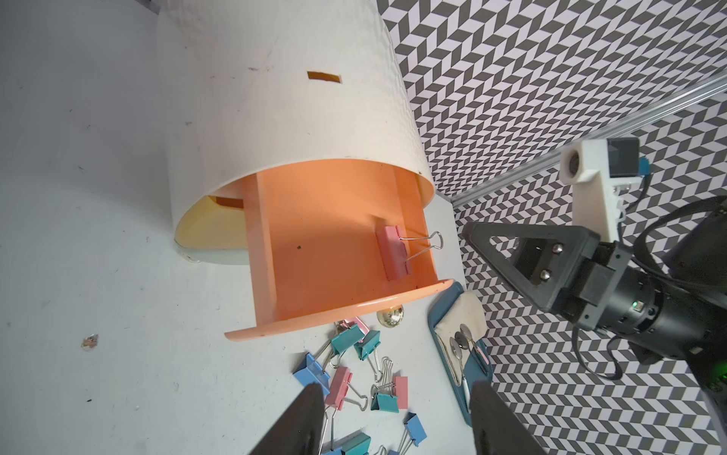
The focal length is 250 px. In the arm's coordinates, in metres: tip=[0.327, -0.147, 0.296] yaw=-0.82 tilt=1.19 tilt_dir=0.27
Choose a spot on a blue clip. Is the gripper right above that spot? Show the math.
Blue clip: at (309, 373)
Where the gripper would land: (176, 388)
Error right in the picture ≈ 0.140 m
Error up in the picture ≈ 0.016 m
Picture right, in the arm's axes = (cos(yaw), sin(yaw)) = (cos(-0.82), sin(-0.82)) = (0.682, -0.731)
Picture up, in the arm's axes = (-sin(yaw), cos(yaw)) = (0.731, 0.682)
Move = error right × picture right + error up × picture up = 0.140 × (0.682, -0.731) + 0.016 × (0.731, 0.682) = (0.107, -0.091) m
New position = tip + move = (0.327, -0.147) + (0.107, -0.091) = (0.434, -0.238) m
Length of the move = √(0.107² + (-0.091)²) = 0.140 m
Lined up (within 0.02 m)? 0.140 ≥ 0.02, so no
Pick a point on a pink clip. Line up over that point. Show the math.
Pink clip: at (400, 380)
Where the gripper would land: (176, 388)
Error right in the picture ≈ 0.347 m
Error up in the picture ≈ 0.014 m
Picture right, in the arm's axes = (cos(yaw), sin(yaw)) = (cos(-0.82), sin(-0.82)) = (0.682, -0.731)
Picture up, in the arm's axes = (-sin(yaw), cos(yaw)) = (0.731, 0.682)
Move = error right × picture right + error up × picture up = 0.347 × (0.682, -0.731) + 0.014 × (0.731, 0.682) = (0.247, -0.244) m
New position = tip + move = (0.327, -0.147) + (0.247, -0.244) = (0.574, -0.391) m
Length of the move = √(0.247² + (-0.244)²) = 0.347 m
Lined up before moving (within 0.02 m)? 0.347 ≥ 0.02, so no
